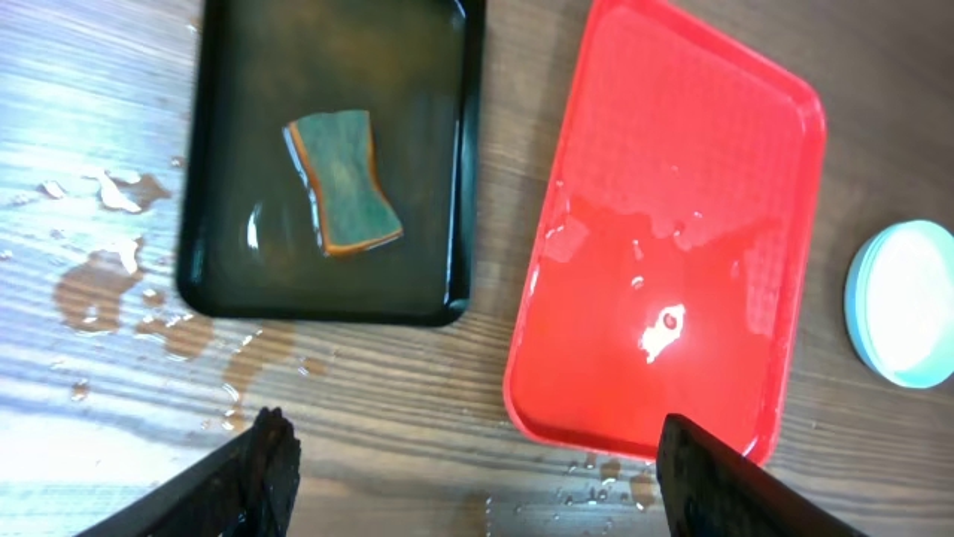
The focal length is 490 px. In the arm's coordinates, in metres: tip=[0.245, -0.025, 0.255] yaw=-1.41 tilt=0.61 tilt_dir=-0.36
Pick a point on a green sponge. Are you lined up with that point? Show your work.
Green sponge: pixel (330, 140)
Going straight down, the gripper lands at: (352, 336)
Error right in the image ≈ -0.020 m
Error up in the image ≈ 0.132 m
Image right, in the arm's axes = (cos(yaw), sin(yaw)) = (cos(-1.41), sin(-1.41)) = (0.160, -0.987)
Image up, in the arm's axes = (-sin(yaw), cos(yaw)) = (0.987, 0.160)
Move = error right · image right + error up · image up = -0.020 · (0.160, -0.987) + 0.132 · (0.987, 0.160) = (0.127, 0.041) m
Goal = tip + move = (0.245, -0.025) + (0.127, 0.041) = (0.372, 0.016) m
Length of the move = √(0.127² + 0.041²) = 0.133 m
Lined up (within 0.02 m)? 0.133 ≥ 0.02, so no
